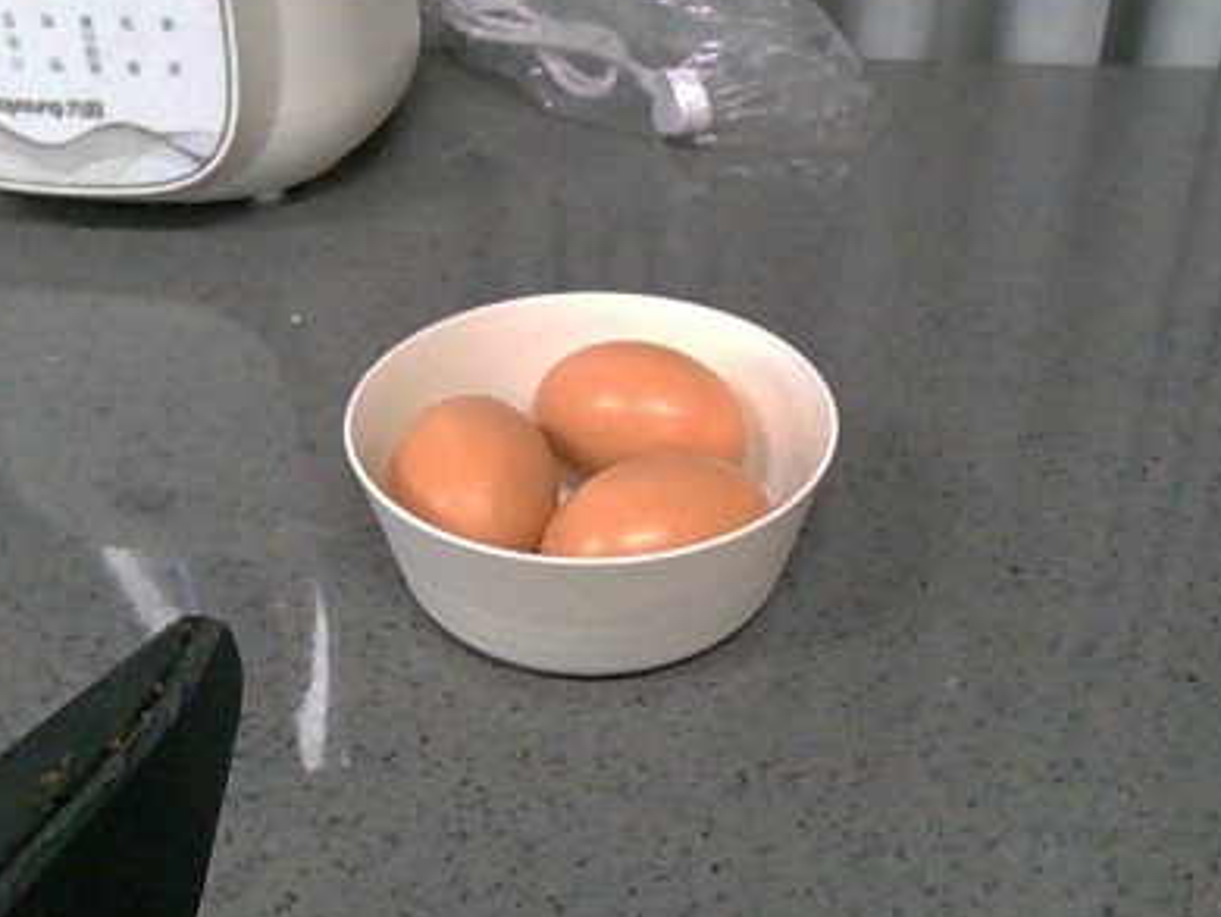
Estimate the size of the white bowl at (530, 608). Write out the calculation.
Physical size ~ 10.7 cm
Edges: (361, 483), (815, 483)
Size in the image = 815 - 361 = 454 px
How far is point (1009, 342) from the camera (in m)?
0.42
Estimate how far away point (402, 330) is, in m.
0.43
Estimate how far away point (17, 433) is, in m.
0.37
